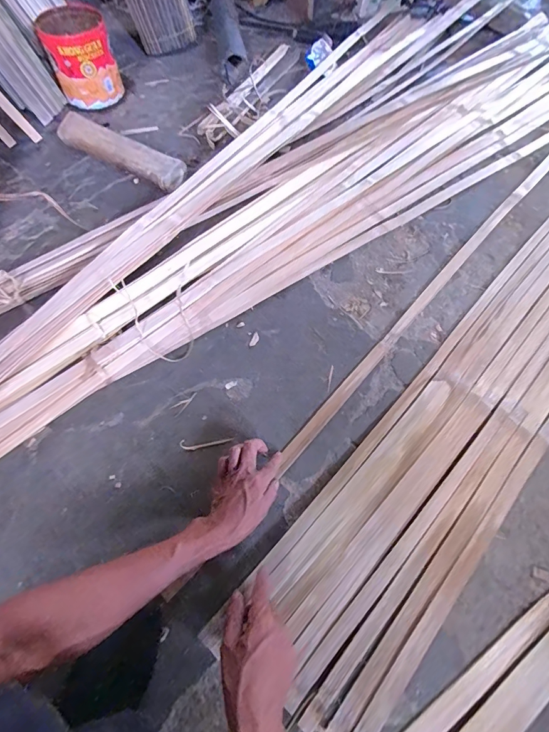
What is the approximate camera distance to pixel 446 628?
0.501 m

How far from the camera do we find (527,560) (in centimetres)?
54.3

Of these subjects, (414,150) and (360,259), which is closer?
(360,259)

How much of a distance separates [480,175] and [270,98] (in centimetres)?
57.3

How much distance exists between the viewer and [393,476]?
1.910 feet

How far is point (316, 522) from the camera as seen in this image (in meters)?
0.543

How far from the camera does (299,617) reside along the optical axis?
0.500 m

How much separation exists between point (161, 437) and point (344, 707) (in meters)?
0.426

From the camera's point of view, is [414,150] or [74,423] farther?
[414,150]

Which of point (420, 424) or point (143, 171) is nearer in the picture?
point (420, 424)

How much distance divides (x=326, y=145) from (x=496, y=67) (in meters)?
0.603

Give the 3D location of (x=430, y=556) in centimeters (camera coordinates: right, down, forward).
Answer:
(22.0, 26.8, 53.5)

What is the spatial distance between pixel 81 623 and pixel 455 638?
0.455 m

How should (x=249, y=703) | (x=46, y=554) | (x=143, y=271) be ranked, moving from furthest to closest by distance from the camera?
(x=143, y=271) > (x=46, y=554) > (x=249, y=703)

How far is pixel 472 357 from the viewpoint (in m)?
0.675

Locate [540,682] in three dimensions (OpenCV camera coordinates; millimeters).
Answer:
(330, 392, 474)

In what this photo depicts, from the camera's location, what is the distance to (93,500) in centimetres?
56.3

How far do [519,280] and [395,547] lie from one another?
581 millimetres

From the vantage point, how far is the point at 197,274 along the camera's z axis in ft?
2.320

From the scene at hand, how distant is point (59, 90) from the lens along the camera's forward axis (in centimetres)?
95.5

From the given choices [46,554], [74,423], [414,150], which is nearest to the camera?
[46,554]

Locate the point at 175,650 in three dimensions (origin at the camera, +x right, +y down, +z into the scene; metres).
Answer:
(-0.128, 0.365, 0.488)

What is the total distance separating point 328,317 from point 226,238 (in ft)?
0.862
